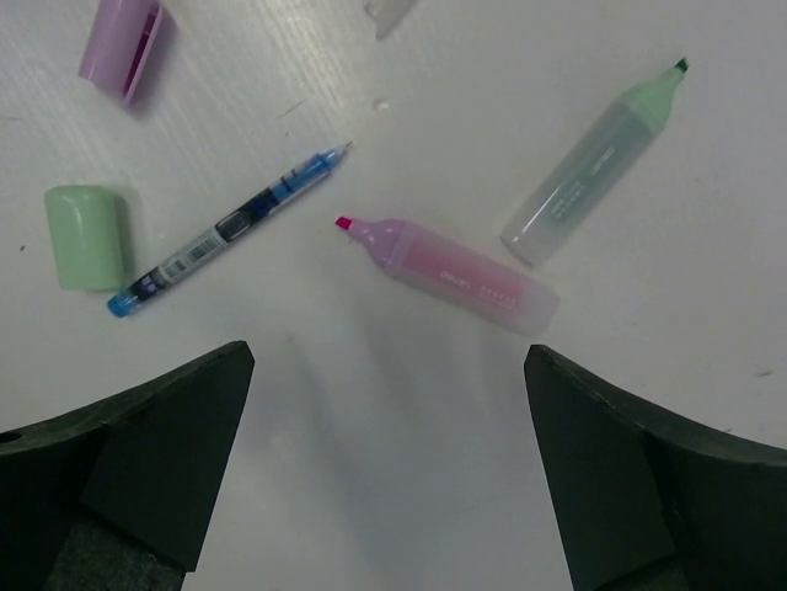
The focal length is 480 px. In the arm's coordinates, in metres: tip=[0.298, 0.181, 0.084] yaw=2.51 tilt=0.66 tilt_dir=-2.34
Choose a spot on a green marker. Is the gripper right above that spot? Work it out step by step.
Green marker: pixel (630, 126)
Where the gripper would land: (375, 300)
Error right in the image: about 0.105 m
Error up in the image: about 0.075 m
Image right, in the arm's axes = (cos(yaw), sin(yaw)) = (cos(2.51), sin(2.51)) = (-0.807, 0.590)
Image up, in the arm's axes = (-sin(yaw), cos(yaw)) = (-0.590, -0.807)
Move = error right * image right + error up * image up = 0.105 * (-0.807, 0.590) + 0.075 * (-0.590, -0.807) = (-0.129, 0.001) m
New position = tip + move = (0.298, 0.181) + (-0.129, 0.001) = (0.169, 0.182) m
Length of the move = sqrt((-0.129)^2 + 0.001^2) = 0.129 m
Lined up (within 0.02 m)? 0.129 >= 0.02, so no
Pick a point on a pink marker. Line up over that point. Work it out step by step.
Pink marker: pixel (411, 253)
Where the gripper would land: (375, 300)
Error right in the image: about 0.014 m
Error up in the image: about 0.023 m
Image right, in the arm's axes = (cos(yaw), sin(yaw)) = (cos(2.51), sin(2.51)) = (-0.807, 0.590)
Image up, in the arm's axes = (-sin(yaw), cos(yaw)) = (-0.590, -0.807)
Move = error right * image right + error up * image up = 0.014 * (-0.807, 0.590) + 0.023 * (-0.590, -0.807) = (-0.025, -0.010) m
New position = tip + move = (0.298, 0.181) + (-0.025, -0.010) = (0.273, 0.171) m
Length of the move = sqrt((-0.025)^2 + (-0.010)^2) = 0.027 m
Already lined up (within 0.02 m)? 0.027 >= 0.02, so no
